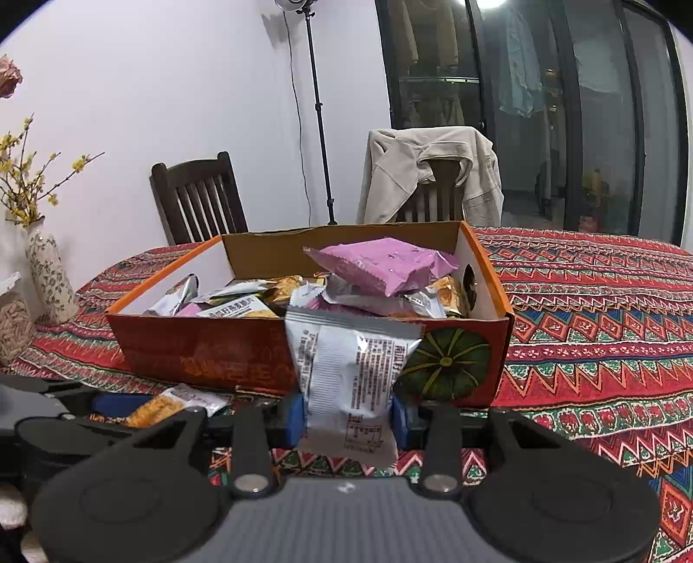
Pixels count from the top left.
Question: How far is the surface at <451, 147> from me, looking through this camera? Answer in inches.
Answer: 40.5

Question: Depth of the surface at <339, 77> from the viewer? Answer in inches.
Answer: 56.2

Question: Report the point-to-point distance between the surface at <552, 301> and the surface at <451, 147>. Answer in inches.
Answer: 37.5

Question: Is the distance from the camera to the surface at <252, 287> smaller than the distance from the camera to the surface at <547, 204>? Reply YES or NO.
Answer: YES.

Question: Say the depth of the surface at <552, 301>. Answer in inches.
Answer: 12.0

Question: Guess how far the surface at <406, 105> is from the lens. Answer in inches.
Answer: 65.5

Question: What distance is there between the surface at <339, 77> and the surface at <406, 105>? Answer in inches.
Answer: 18.6

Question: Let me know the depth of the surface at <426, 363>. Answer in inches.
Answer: 7.3

